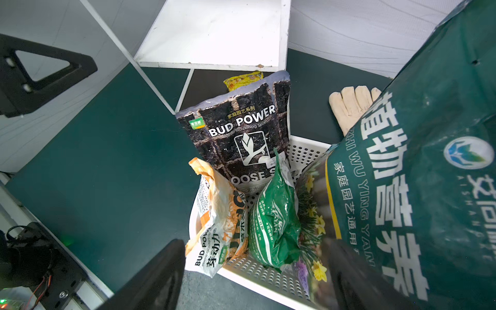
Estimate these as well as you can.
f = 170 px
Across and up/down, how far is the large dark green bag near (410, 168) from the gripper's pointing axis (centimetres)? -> In the gripper's frame, pointing the fingers straight at the large dark green bag near (410, 168) calls for a shift of 11.4 centimetres to the right and 2.1 centimetres up.
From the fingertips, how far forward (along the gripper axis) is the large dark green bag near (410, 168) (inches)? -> It's 1.8 inches.
